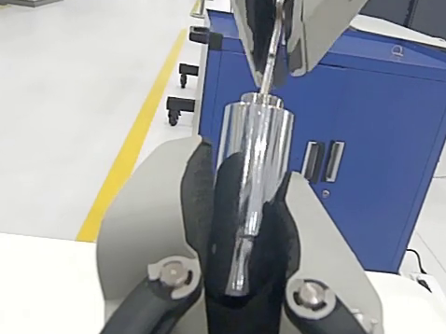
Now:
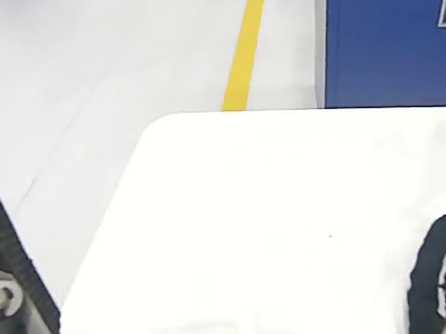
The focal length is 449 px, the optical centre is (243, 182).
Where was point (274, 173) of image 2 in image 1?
[88, 322]
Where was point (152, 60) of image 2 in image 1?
[17, 167]
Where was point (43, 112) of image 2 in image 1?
out of view
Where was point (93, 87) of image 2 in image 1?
out of view
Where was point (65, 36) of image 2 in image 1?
out of view
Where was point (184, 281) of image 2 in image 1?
out of view
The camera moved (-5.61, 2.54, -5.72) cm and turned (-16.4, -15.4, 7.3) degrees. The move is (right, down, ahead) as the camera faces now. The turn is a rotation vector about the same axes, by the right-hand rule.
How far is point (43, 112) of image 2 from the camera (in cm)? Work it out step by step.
In image 1: out of view, so can't triangulate
Depth ≈ 187.2 cm
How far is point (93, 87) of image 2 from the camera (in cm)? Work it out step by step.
In image 1: out of view, so can't triangulate
Depth ≈ 197.2 cm
